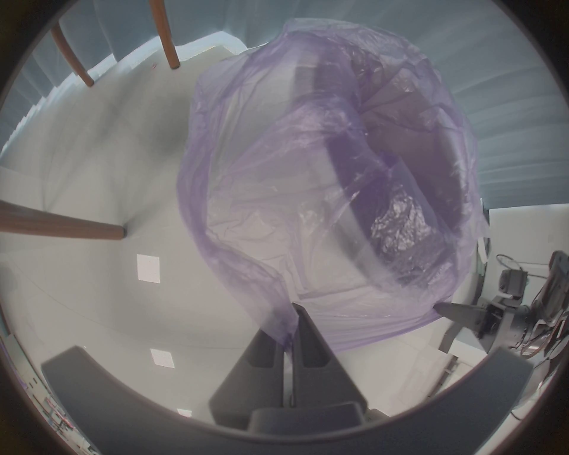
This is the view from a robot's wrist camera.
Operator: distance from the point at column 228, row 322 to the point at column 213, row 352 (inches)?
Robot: 3.5 in
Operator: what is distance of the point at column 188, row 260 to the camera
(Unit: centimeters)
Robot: 22.5 cm
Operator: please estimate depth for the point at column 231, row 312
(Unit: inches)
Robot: 9.4 in
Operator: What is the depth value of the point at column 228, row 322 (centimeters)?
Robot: 23.9 cm
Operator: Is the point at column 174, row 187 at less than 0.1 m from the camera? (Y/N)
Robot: N
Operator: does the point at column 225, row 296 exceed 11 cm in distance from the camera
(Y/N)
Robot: Y
